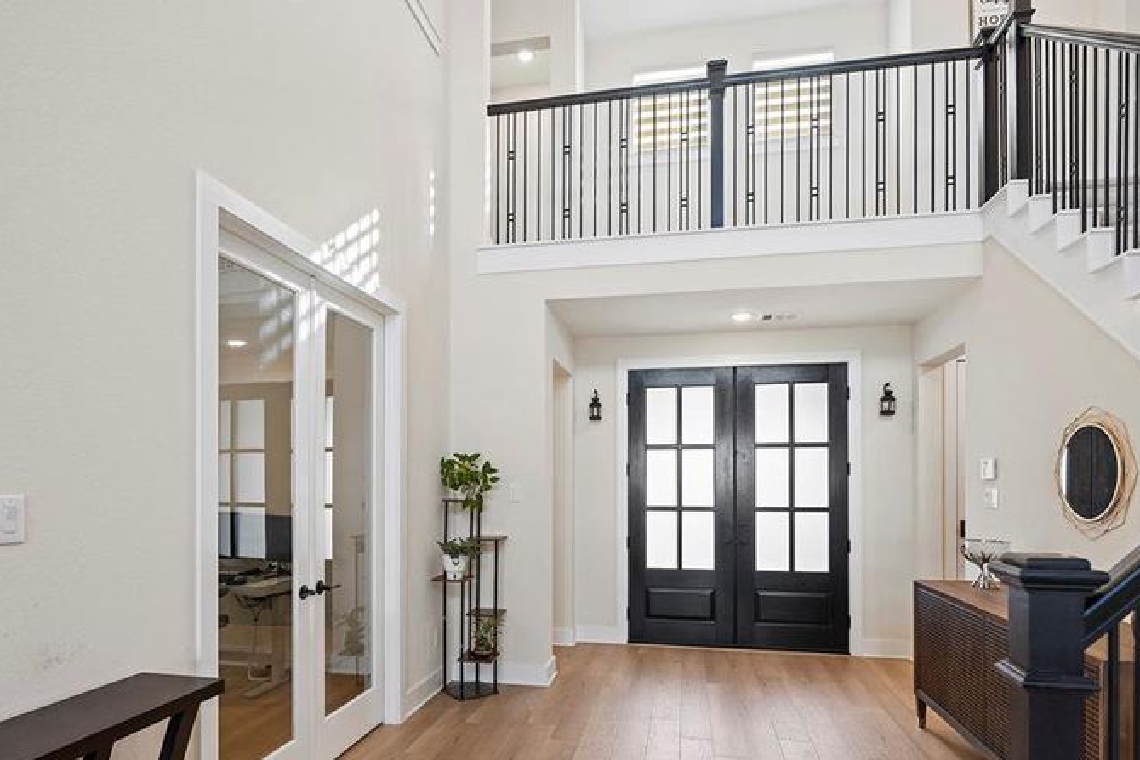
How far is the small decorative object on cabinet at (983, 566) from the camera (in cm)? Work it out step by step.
Opposite edges: (984, 538), (984, 589)
Real size ≈ 25.9 cm
Size in the image = 589 - 538 = 51 px
Focal length ≈ 680 px
Depth = focal length · real size / size in the image = 680 · 25.9 / 51 = 345.3 cm
